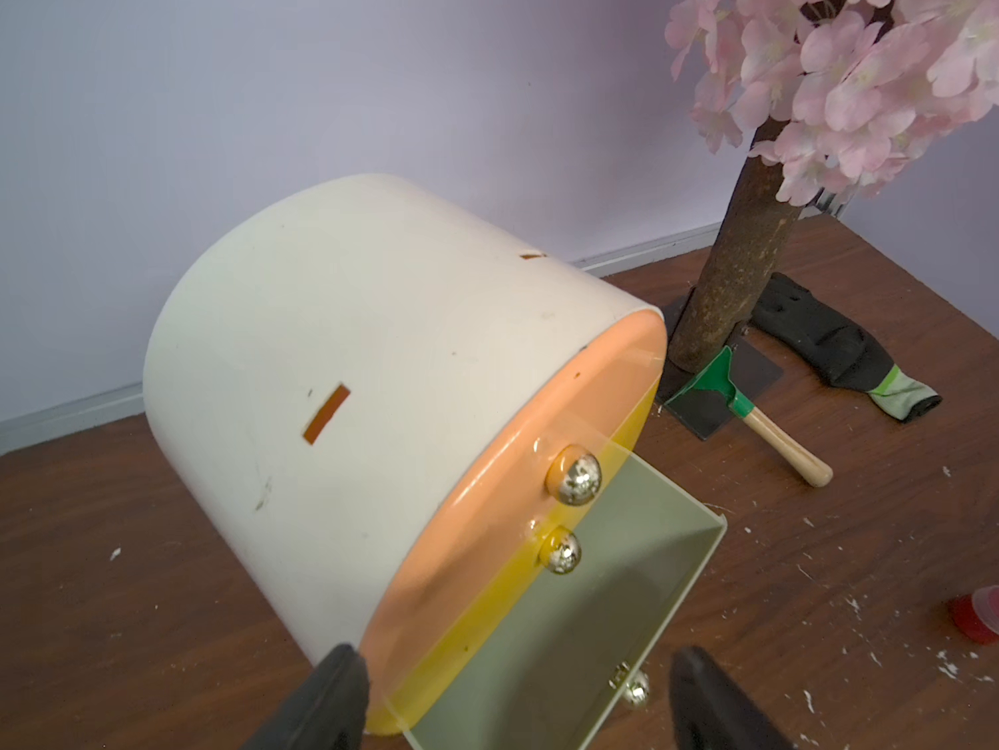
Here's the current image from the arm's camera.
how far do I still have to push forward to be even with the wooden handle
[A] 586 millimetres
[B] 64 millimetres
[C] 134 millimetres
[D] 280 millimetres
D
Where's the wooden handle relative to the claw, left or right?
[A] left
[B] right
B
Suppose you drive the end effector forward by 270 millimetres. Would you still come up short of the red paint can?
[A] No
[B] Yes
A
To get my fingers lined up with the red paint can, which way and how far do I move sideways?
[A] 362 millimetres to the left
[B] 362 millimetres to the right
B
